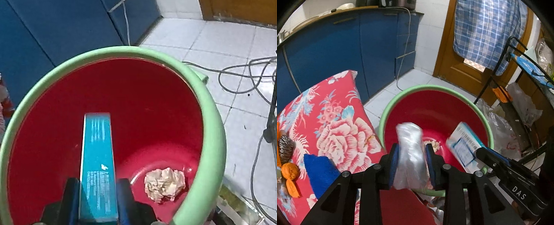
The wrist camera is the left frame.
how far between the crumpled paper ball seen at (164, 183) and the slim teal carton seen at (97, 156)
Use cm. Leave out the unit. 25.7
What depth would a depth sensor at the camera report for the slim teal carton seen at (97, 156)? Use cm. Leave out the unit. 12.8
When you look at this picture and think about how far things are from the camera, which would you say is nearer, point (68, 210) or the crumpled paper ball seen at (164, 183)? point (68, 210)
